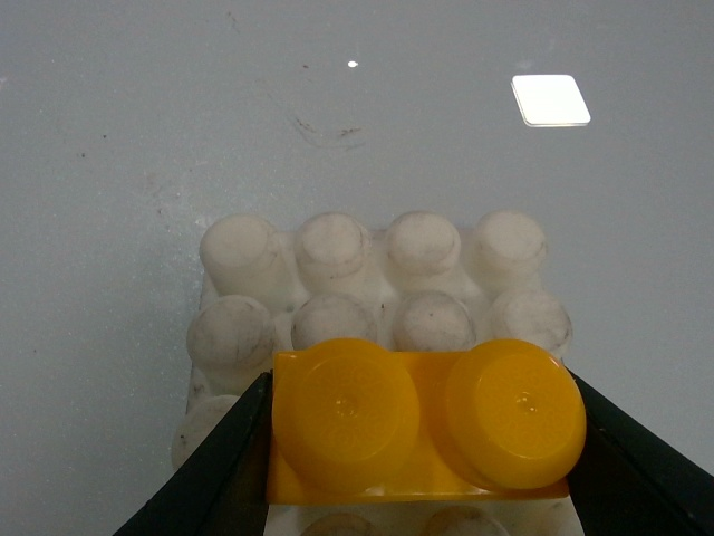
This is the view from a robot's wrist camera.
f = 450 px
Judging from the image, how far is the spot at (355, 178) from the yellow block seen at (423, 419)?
132 mm.
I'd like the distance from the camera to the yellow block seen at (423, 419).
84 mm.
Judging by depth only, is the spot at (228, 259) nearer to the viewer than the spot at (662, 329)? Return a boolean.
True
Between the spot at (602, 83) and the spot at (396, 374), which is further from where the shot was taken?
The spot at (602, 83).
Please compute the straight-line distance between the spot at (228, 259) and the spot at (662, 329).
160 mm.
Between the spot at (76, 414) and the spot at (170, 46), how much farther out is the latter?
95 mm.
